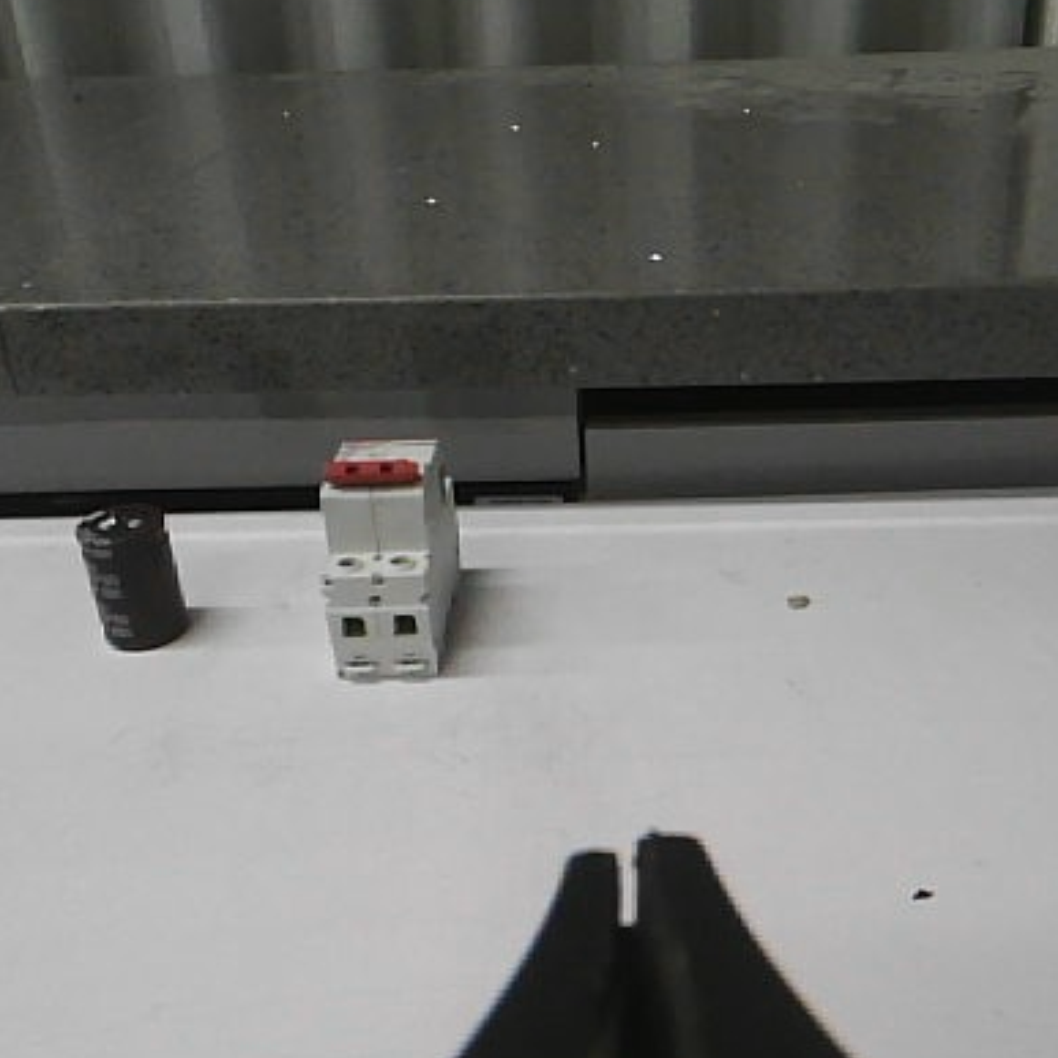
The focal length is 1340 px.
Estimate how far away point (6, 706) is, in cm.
46.4
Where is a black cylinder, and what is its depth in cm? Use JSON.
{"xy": [124, 542], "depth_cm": 47.4}
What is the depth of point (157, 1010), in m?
0.342
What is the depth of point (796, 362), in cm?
55.0
